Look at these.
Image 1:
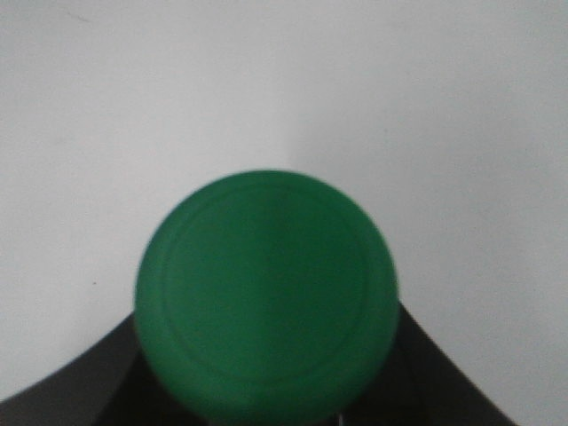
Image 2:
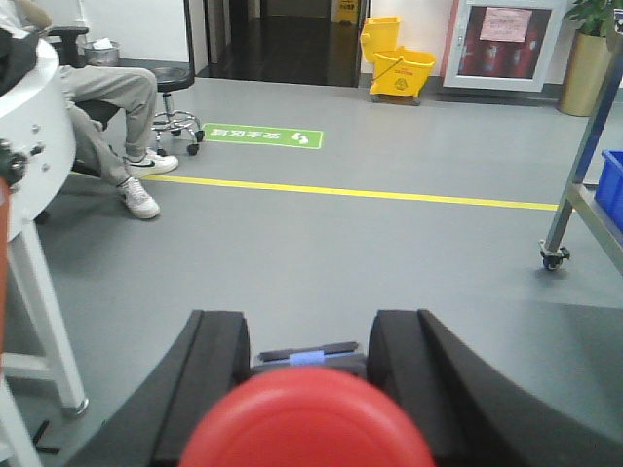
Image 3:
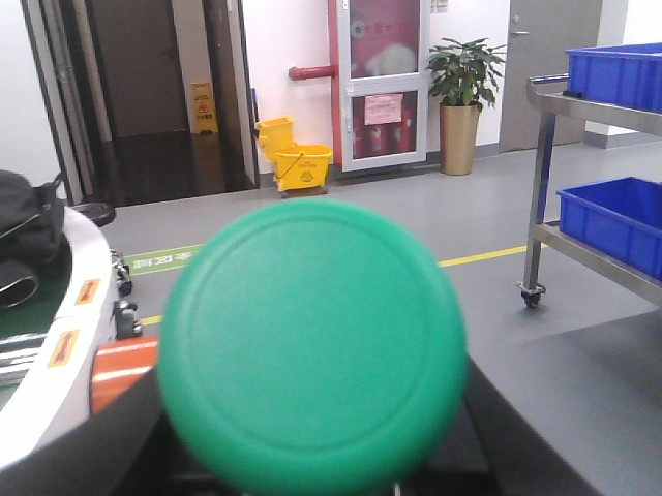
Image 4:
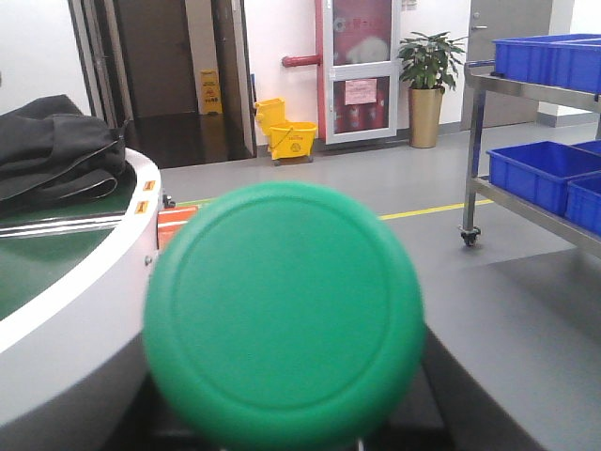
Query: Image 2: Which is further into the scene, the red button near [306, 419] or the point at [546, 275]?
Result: Seen from the camera, of the red button near [306, 419] and the point at [546, 275] the further one is the point at [546, 275].
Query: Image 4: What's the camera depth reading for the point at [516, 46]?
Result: The camera sees the point at [516, 46] at a depth of 193.2 cm.
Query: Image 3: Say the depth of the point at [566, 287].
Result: As far as I can tell, the point at [566, 287] is 231.3 cm from the camera.
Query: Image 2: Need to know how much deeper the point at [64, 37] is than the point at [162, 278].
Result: Along the viewing axis, the point at [64, 37] lies beyond the point at [162, 278] by 34.0 cm.
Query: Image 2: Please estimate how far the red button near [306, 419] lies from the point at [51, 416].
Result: The distance from the red button near [306, 419] to the point at [51, 416] is 147.8 cm.
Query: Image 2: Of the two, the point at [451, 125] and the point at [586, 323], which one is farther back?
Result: Of the point at [451, 125] and the point at [586, 323], the more remote from the camera is the point at [451, 125].
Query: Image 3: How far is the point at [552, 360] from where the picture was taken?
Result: The point at [552, 360] lies at roughly 185.5 cm from the camera.
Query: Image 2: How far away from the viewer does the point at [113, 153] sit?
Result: As far as I can tell, the point at [113, 153] is 200.6 cm from the camera.
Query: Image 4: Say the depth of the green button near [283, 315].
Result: The camera sees the green button near [283, 315] at a depth of 7.0 cm.
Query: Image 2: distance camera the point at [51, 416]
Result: Measured from the camera, the point at [51, 416] is 129.8 cm away.
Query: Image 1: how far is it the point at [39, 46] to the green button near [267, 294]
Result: The Euclidean distance from the point at [39, 46] to the green button near [267, 294] measures 18.2 cm.
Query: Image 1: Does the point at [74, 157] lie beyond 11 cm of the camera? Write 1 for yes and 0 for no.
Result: 1
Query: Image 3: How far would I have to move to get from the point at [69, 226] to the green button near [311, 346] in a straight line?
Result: The green button near [311, 346] lies at a distance from the point at [69, 226] of about 107.0 cm.
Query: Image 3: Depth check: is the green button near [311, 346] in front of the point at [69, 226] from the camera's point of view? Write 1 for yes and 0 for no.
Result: 1
